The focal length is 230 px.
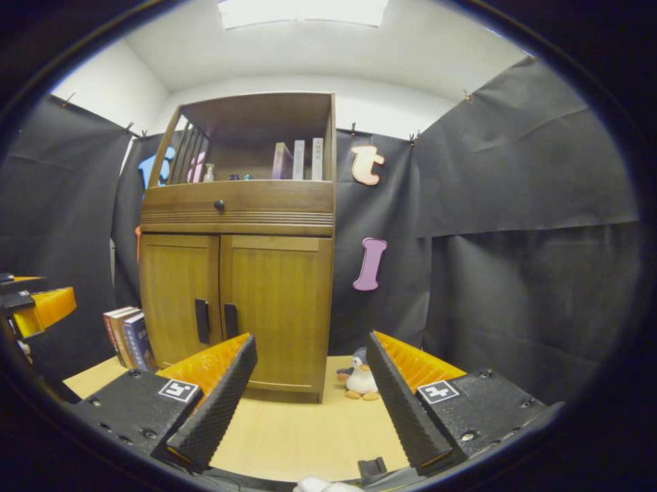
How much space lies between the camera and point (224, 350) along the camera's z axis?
0.375 ft

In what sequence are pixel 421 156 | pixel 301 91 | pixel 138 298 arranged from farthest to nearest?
pixel 421 156 > pixel 138 298 > pixel 301 91

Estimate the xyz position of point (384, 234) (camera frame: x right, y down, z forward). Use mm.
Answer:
(294, -72, 1114)

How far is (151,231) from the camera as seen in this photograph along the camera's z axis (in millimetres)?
459

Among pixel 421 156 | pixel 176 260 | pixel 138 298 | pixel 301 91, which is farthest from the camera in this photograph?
pixel 421 156

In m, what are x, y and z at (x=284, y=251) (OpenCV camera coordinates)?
(-0.104, 0.014, 0.504)

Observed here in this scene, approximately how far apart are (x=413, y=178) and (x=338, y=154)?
0.471m

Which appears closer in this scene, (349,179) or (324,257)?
(324,257)

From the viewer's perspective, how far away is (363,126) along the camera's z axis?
1.162 m

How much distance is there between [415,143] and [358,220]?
0.748 metres

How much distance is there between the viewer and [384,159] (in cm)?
116.2

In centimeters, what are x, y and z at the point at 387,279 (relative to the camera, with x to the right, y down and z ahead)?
(31.0, 19.6, 110.4)

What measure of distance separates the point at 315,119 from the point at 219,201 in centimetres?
59.7

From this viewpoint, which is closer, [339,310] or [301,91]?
[301,91]

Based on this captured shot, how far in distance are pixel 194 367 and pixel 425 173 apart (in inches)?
51.67

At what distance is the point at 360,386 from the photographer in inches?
21.90

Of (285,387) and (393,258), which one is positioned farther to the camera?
(393,258)

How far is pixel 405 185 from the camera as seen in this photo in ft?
3.827

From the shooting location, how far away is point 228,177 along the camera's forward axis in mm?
848

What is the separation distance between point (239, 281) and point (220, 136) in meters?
0.817

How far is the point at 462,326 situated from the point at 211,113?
4.674ft

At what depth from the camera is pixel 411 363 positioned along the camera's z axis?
0.103 meters

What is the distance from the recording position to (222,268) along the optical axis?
19.24 inches
